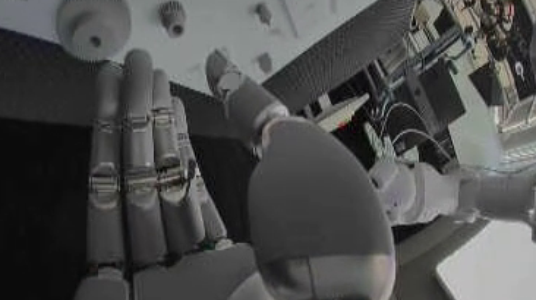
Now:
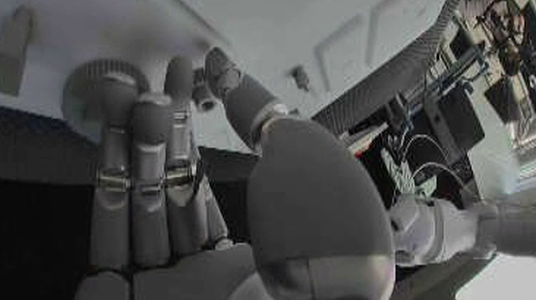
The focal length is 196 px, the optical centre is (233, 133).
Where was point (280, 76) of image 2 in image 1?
[245, 13]
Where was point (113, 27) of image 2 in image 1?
out of view
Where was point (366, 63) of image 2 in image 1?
[332, 11]
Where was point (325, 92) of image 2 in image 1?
[293, 37]
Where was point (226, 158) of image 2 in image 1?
[202, 104]
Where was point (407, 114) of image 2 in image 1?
[389, 86]
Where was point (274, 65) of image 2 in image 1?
[239, 0]
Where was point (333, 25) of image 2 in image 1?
out of view
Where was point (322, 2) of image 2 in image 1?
out of view
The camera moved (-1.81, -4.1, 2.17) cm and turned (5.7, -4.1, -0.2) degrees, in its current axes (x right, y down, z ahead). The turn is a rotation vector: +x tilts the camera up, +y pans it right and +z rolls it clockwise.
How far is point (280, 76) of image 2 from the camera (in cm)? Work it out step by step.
Same point in image 1: (245, 13)
Lens distortion: too large to triangulate
Depth by eye ≈ 18.4 cm
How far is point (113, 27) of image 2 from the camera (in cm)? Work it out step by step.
Same point in image 1: out of view, so can't triangulate
Depth by eye ≈ 8.3 cm
